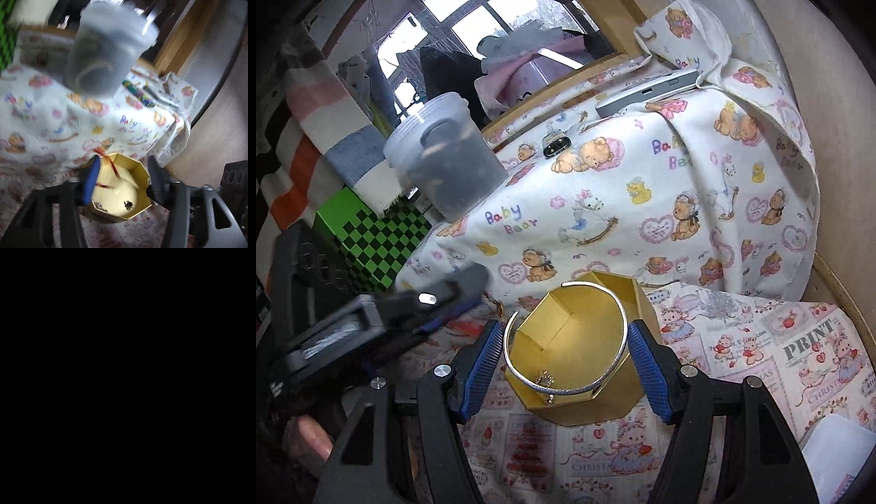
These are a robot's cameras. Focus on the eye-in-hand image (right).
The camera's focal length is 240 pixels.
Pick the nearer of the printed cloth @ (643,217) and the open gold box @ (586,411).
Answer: open gold box
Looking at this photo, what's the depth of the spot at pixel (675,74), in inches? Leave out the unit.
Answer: 5.1
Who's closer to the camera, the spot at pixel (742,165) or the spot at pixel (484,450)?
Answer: spot at pixel (742,165)
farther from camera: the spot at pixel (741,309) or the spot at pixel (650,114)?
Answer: spot at pixel (741,309)
